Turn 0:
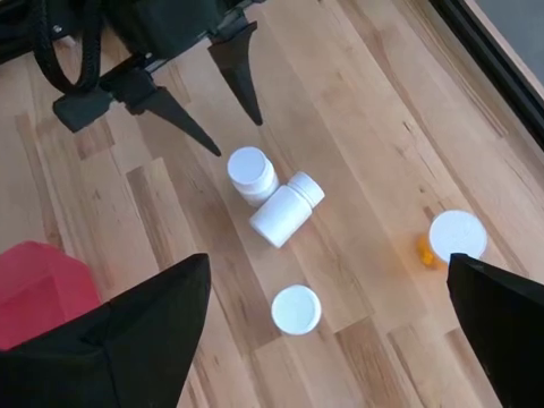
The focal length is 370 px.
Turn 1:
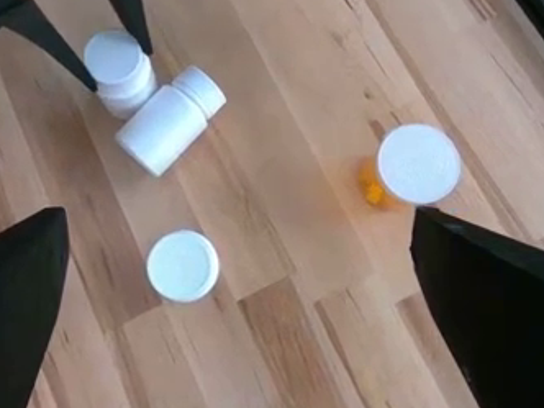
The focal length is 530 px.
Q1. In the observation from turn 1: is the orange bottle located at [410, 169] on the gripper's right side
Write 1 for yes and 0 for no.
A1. 1

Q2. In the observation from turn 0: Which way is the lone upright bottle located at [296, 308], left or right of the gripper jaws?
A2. left

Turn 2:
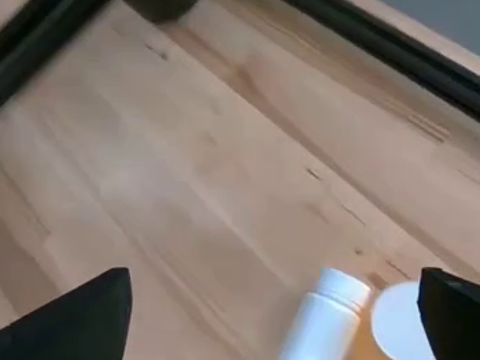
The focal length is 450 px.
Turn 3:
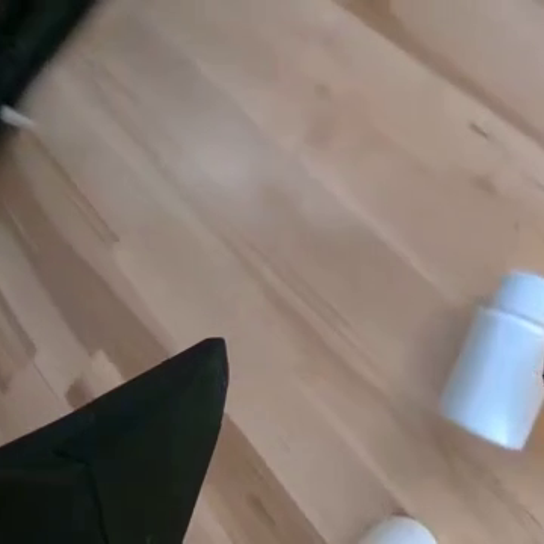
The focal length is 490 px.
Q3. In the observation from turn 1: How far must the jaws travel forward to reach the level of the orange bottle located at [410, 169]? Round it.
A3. 17 cm

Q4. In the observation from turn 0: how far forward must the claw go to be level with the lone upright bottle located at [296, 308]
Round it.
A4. 14 cm

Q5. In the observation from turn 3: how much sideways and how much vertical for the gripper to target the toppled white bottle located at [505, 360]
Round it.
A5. 5 cm right; 5 cm down

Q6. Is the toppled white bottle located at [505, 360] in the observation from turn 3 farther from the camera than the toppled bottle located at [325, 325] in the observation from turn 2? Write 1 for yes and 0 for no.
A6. 0

